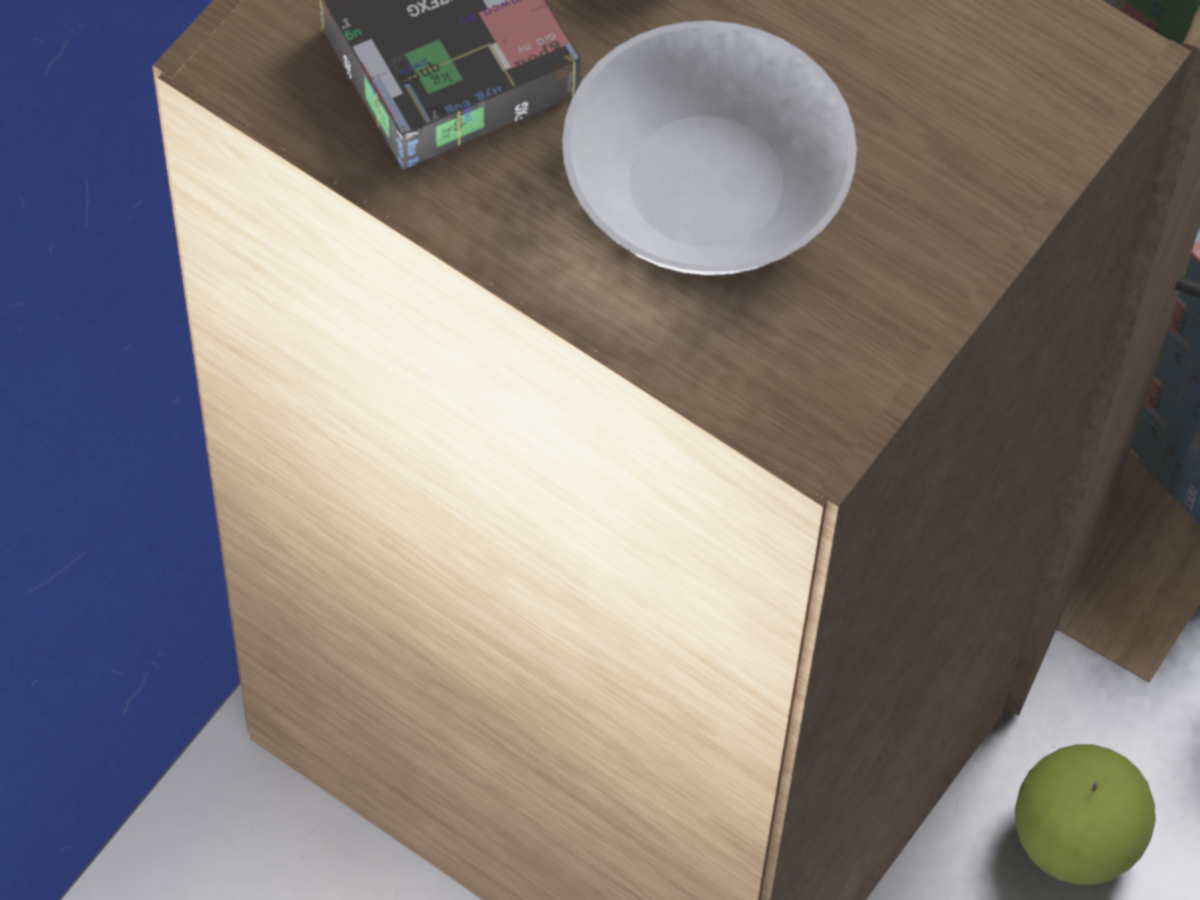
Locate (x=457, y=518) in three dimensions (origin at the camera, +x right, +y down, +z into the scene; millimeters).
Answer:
(-64, 31, 1796)

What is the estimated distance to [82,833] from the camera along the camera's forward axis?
9.456 ft

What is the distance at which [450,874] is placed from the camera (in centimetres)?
220.9

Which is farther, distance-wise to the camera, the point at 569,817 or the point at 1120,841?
the point at 1120,841

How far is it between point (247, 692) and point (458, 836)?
0.472 ft

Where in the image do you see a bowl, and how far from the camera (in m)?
[709, 147], 1.618 m

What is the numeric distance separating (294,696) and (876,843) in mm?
321

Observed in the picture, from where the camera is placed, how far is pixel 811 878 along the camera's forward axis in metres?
2.01

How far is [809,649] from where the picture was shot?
1672 mm

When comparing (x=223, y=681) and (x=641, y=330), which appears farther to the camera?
(x=223, y=681)

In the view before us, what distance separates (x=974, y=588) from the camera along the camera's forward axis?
193.7 cm

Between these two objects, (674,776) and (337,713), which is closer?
(674,776)

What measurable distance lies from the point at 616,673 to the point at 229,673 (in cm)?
115.7

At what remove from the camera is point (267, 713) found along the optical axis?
2193 mm

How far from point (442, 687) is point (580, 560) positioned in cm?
25.8

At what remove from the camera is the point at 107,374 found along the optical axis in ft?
10.01

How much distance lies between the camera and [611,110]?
1.61 metres

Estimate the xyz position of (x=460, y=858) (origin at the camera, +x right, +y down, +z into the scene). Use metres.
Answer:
(-0.076, 0.222, 2.176)
